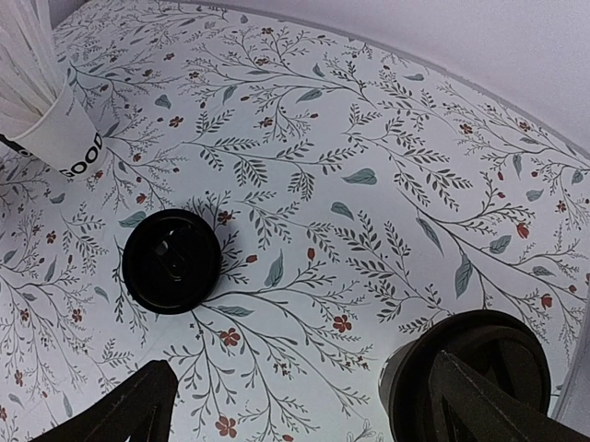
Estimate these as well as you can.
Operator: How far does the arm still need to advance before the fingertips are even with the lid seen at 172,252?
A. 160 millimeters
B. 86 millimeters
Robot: A.
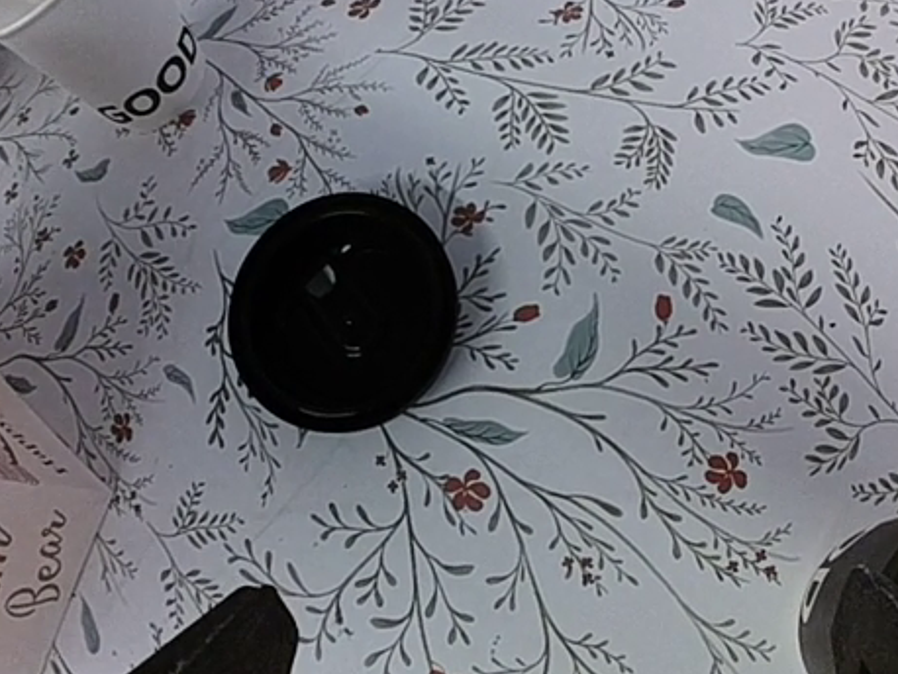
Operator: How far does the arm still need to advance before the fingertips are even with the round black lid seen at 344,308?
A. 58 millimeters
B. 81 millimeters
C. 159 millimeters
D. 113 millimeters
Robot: C.
